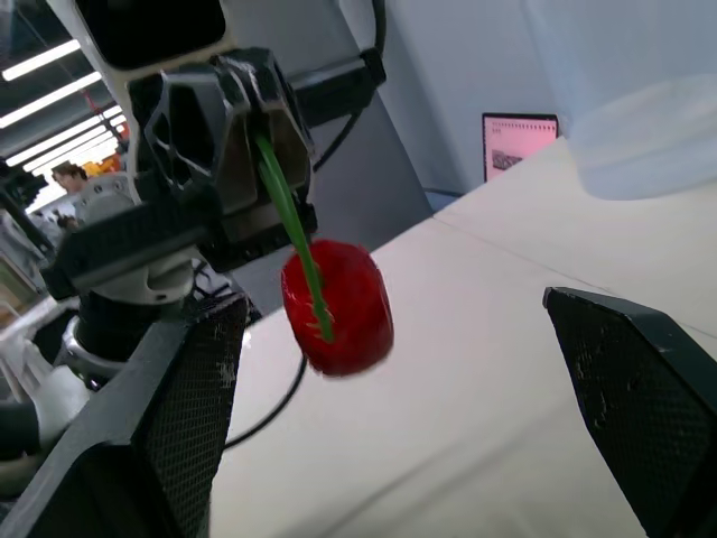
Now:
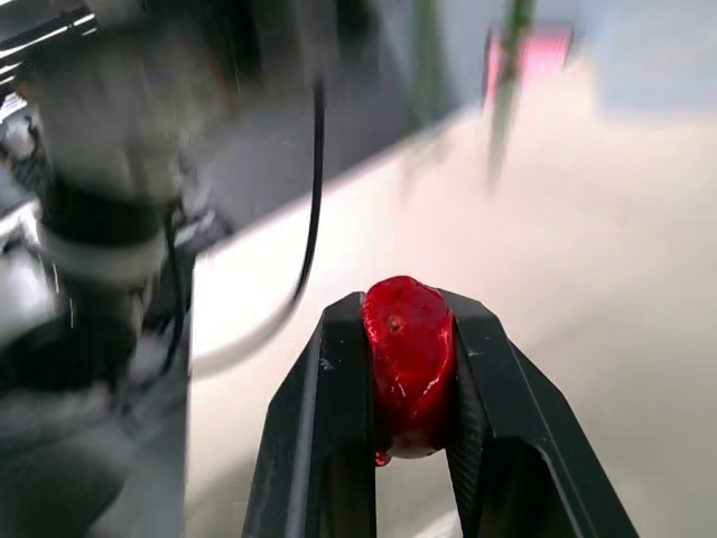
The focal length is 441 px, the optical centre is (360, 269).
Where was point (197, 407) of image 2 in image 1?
[217, 492]
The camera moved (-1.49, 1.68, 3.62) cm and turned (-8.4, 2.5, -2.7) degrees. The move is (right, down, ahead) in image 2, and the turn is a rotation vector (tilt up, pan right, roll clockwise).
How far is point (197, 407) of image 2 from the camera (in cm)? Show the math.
In image 1: (217, 492)
Lens distortion: small
With the camera's turn undone = (217, 492) rotated by (8.4, -2.5, 2.7) degrees = (196, 412)
Shift in y = 412 − 407 = 5 px, too small to triangulate
Depth ≈ 35.9 cm
